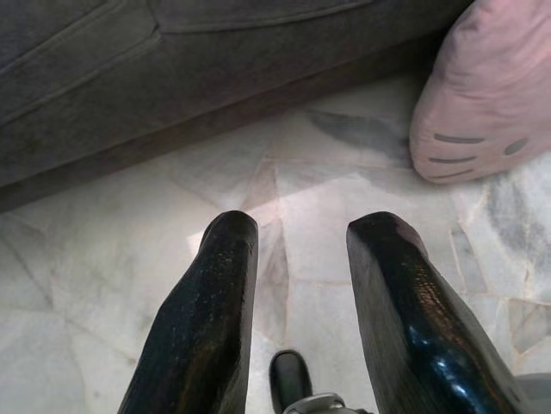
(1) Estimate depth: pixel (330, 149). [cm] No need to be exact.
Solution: approx. 72 cm
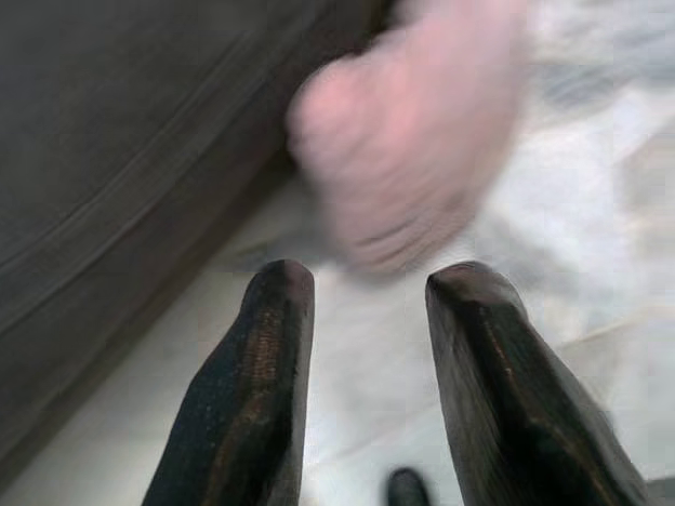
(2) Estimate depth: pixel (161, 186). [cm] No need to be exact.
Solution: approx. 37 cm
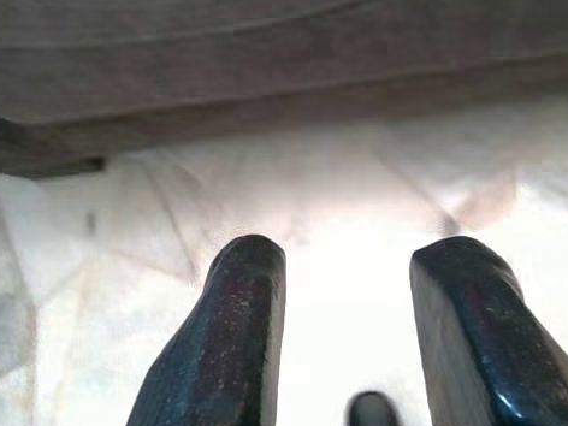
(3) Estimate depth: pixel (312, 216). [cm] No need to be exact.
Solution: approx. 75 cm
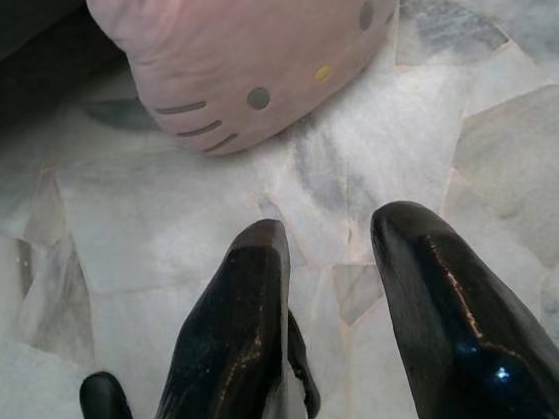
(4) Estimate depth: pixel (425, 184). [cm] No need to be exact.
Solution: approx. 67 cm
